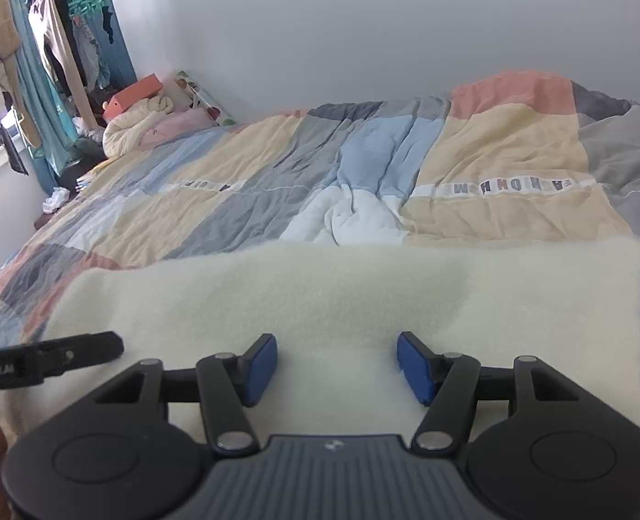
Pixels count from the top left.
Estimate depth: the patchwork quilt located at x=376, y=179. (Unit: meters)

Approximately 0.388 meters.

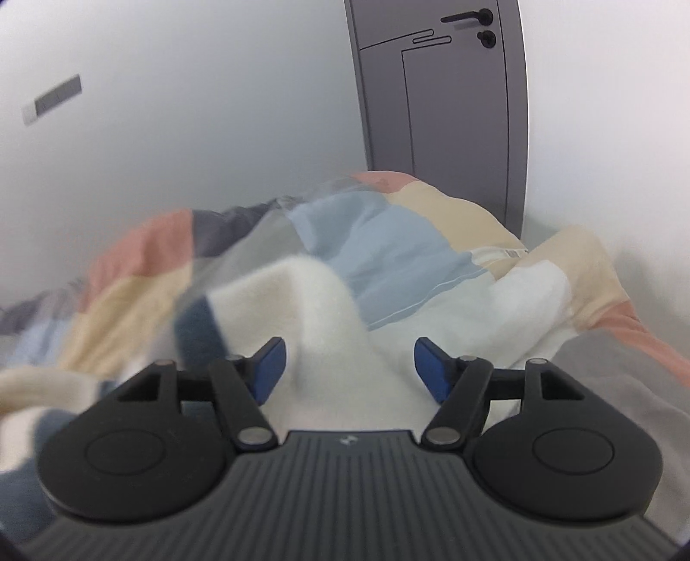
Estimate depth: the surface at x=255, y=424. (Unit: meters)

Approximately 0.060 meters.

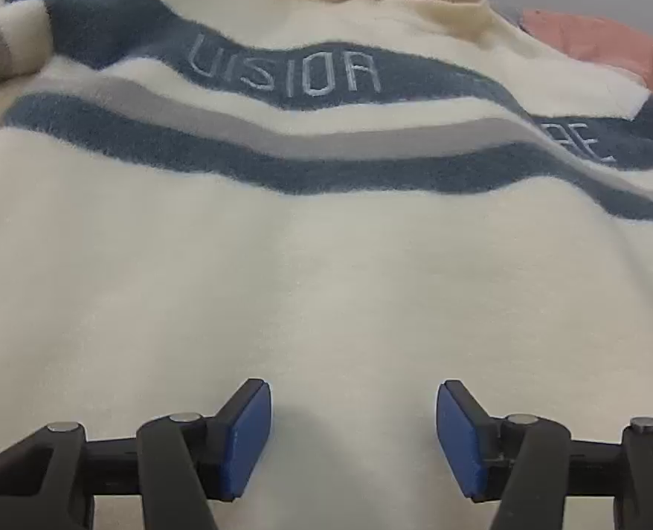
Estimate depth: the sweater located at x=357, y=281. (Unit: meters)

Approximately 0.209 meters.

